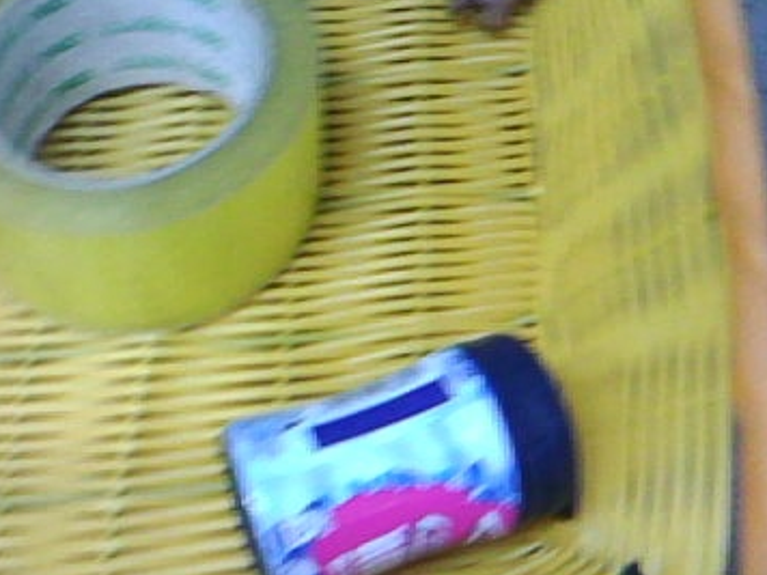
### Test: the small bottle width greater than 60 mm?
nope

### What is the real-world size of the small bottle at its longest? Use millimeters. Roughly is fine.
I'd put the small bottle at 78 mm.

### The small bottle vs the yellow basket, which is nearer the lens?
The small bottle is closest.

